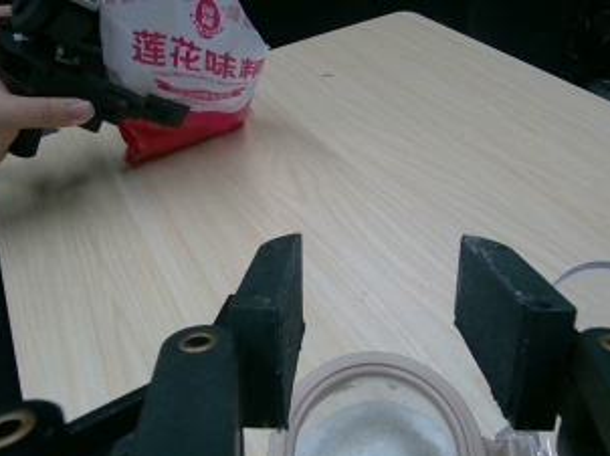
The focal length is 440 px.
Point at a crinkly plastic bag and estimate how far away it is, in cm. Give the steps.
Pixel: (184, 45)
Endpoints: (119, 82), (267, 50)
Span in pixels = √((267 − 119)² + (82 − 50)²) = 151 px
Real span ≈ 12.7 cm
Depth = focal length × real span / span in pixels = 440 × 12.7 / 151 = 37.0 cm
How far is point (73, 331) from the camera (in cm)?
30.6
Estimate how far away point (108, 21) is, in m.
0.320
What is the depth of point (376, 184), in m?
0.399
